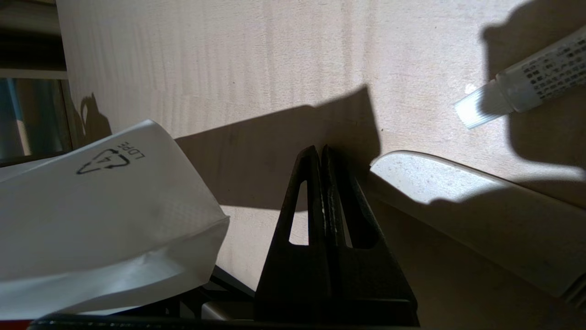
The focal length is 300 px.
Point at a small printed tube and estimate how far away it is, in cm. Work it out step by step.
Position in the image: (522, 87)
Edges: (517, 63), (540, 104)
Span in the image = √((540 − 517)² + (104 − 63)²) = 47 px
Actual span ≈ 1.2 cm
Distance = focal length × actual span / span in the image = 300 × 1.2 / 47 = 7.7 cm
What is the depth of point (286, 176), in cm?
14.3
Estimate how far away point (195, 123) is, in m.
0.182
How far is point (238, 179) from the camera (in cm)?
16.7
